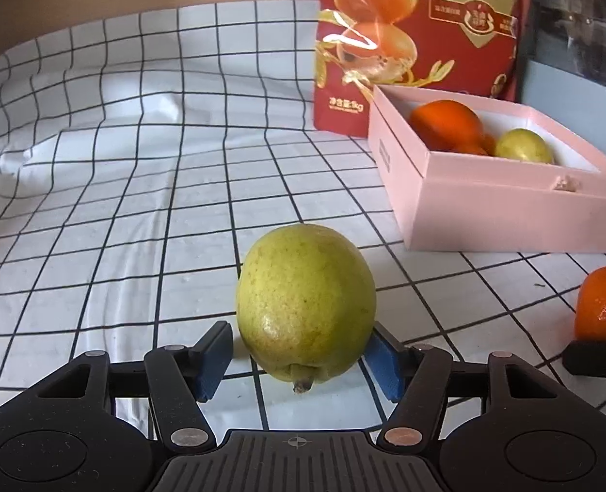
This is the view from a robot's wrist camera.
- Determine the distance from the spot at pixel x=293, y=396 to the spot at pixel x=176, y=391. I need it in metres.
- 0.081 metres
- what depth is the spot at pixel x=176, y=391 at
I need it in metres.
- 0.075 metres
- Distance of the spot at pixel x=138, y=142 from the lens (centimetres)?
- 33.9 centimetres
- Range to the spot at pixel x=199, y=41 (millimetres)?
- 378 millimetres
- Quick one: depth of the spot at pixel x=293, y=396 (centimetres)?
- 14.6 centimetres
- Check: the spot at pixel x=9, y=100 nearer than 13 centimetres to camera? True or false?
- false
